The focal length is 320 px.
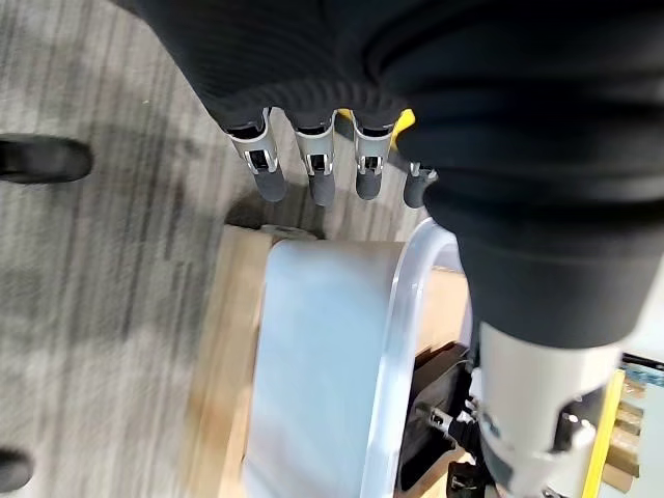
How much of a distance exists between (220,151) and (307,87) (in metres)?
0.586

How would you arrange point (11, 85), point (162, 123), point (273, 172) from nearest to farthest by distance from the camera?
1. point (273, 172)
2. point (11, 85)
3. point (162, 123)

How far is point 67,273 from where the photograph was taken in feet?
1.596

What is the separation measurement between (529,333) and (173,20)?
0.093 m

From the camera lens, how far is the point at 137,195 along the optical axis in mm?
526

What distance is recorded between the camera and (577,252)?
53mm

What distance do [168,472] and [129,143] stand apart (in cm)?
60.5

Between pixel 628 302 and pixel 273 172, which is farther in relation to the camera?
pixel 273 172

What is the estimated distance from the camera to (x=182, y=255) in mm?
583

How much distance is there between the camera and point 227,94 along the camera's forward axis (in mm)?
82

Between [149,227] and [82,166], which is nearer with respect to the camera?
[82,166]

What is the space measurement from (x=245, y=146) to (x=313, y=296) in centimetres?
29.2

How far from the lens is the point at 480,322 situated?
77 millimetres

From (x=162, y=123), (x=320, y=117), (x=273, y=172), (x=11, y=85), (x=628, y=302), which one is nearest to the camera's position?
(x=628, y=302)

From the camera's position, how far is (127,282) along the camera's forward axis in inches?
21.11

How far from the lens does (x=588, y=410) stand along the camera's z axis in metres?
0.117

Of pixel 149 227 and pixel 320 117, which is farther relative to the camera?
pixel 149 227

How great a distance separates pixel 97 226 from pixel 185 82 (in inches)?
10.82

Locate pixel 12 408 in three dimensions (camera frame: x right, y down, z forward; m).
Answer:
(-0.475, 0.205, 0.468)

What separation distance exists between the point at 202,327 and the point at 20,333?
25.5 centimetres

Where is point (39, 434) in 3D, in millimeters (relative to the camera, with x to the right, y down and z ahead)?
(-458, 255, 493)

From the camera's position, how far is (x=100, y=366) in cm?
53.1

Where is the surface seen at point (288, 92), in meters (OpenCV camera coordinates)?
(-0.012, -0.043, 0.080)
